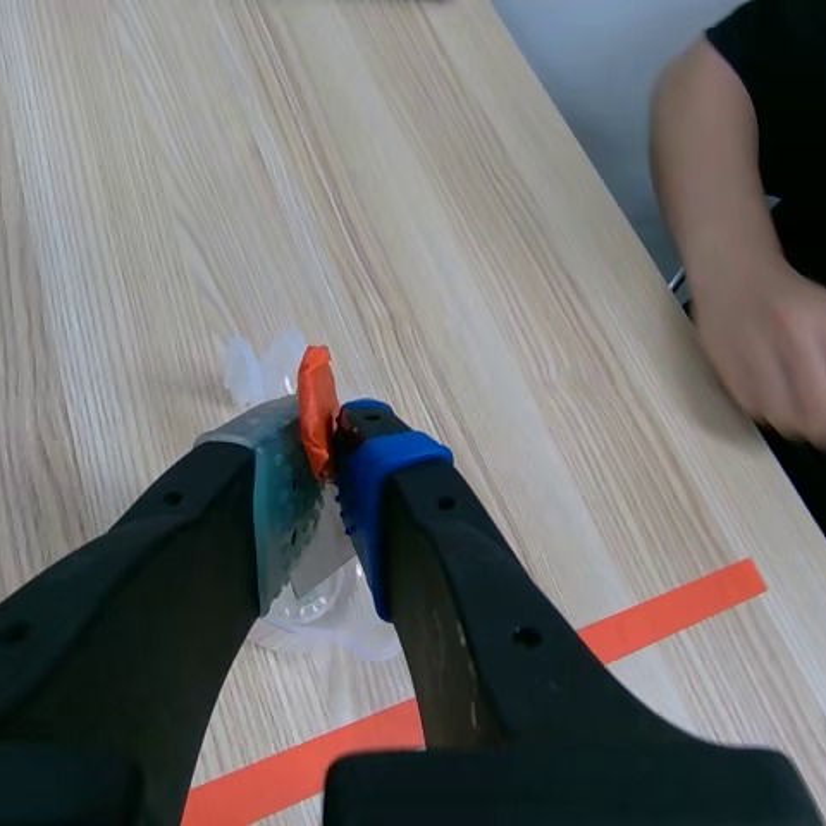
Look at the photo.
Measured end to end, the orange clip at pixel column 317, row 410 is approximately 2.4 centimetres.
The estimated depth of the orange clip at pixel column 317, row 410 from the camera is 11.9 centimetres.
